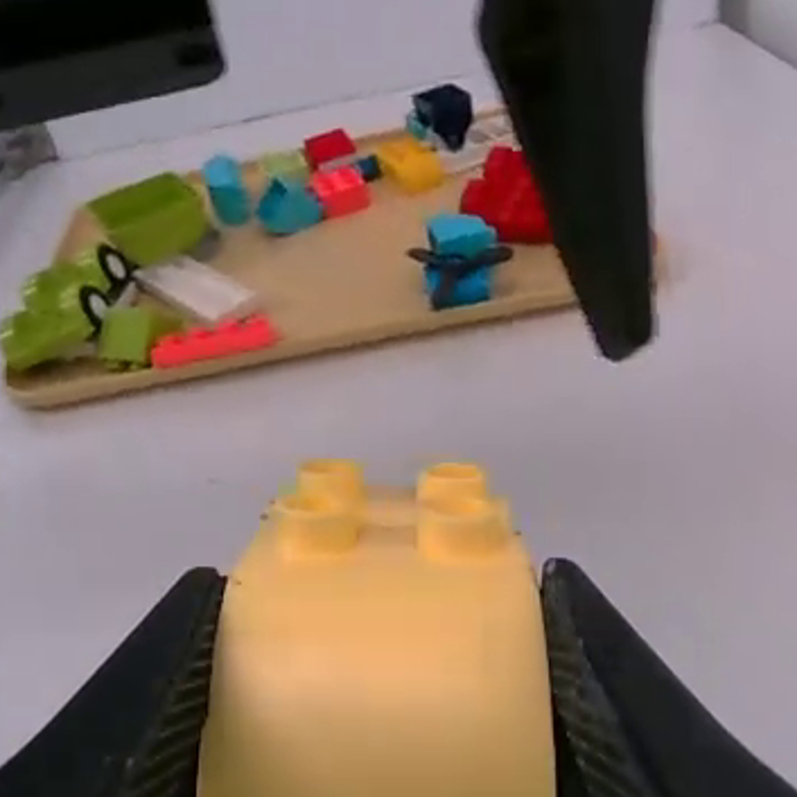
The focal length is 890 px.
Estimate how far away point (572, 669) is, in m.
0.074
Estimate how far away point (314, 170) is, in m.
0.645
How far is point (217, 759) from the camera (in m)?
0.079
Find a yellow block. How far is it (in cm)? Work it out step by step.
Location: (380, 662)
Opposite edges: (217, 640), (542, 640)
Span in pixels = 542 - 217 = 325 px
Physical span ≈ 3.0 cm
Distance = focal length × physical span / span in pixels = 890 × 3.0 / 325 = 8.2 cm
